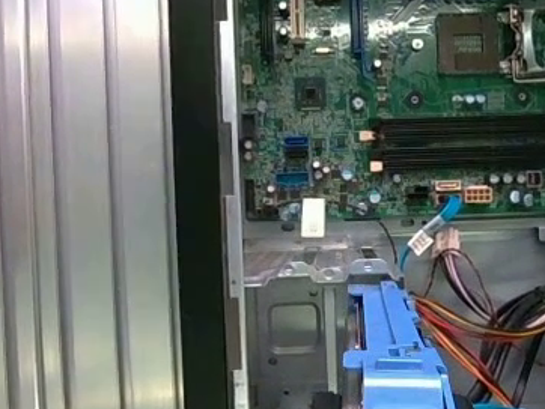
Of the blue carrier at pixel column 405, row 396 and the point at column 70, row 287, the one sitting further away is the point at column 70, row 287.
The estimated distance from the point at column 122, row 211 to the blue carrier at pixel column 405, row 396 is 350 millimeters.
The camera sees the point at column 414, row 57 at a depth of 401 millimeters.
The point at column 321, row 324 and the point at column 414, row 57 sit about 199 millimeters from each other.
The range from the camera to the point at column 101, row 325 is 447 millimeters.
